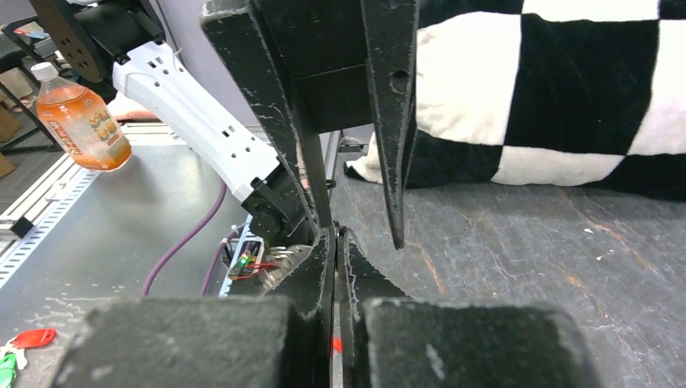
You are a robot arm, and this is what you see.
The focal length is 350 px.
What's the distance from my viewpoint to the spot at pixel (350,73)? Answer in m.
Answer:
0.168 metres
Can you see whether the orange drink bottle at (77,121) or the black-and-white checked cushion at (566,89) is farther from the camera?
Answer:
the orange drink bottle
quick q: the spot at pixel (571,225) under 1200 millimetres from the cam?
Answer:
yep
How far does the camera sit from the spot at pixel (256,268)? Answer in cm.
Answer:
48.6 centimetres
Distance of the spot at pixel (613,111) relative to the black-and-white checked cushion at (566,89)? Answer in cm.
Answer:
6.2 centimetres
